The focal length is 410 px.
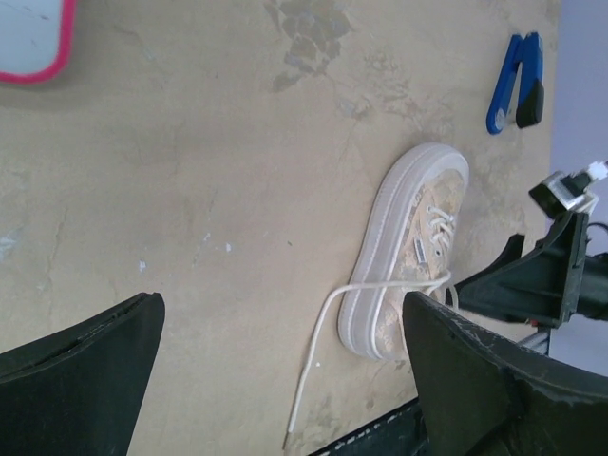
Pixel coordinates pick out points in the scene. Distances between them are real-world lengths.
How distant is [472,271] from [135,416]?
0.549m

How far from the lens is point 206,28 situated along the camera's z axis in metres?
0.311

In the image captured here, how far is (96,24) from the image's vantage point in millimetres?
265

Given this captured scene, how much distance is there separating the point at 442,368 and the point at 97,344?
87mm

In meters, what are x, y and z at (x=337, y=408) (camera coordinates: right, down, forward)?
(0.036, 0.196, 0.442)

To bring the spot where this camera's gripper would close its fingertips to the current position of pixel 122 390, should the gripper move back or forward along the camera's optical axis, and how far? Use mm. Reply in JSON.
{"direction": "back", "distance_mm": 35}

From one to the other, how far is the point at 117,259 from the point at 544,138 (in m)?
0.692

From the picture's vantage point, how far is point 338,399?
0.442 metres

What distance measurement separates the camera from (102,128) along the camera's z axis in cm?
27.4

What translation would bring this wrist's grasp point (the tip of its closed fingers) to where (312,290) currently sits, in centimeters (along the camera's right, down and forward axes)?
(1.6, 3.5, 25.5)

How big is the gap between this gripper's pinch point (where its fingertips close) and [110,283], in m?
0.190

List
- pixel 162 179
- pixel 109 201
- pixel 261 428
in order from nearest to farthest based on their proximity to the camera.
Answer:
1. pixel 109 201
2. pixel 162 179
3. pixel 261 428

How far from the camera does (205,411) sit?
1.126 ft

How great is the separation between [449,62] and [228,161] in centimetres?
33.1

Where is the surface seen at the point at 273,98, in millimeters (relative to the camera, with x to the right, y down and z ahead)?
(-27, -112, 353)

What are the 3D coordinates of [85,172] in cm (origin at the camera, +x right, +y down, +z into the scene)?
(-14.6, -3.7, 27.0)

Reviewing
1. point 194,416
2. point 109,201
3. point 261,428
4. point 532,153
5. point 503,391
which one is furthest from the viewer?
point 532,153

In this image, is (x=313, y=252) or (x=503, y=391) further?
(x=313, y=252)

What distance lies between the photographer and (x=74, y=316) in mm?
275

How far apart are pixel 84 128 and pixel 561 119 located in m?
0.750

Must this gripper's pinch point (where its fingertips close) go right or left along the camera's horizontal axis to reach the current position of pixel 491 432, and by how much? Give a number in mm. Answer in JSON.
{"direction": "right", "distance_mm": 45}

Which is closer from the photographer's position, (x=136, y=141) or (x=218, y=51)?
(x=136, y=141)

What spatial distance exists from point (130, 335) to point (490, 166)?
0.580 metres

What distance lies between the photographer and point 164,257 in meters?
0.309

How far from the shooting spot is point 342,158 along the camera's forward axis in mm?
409

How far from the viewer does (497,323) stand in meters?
0.648
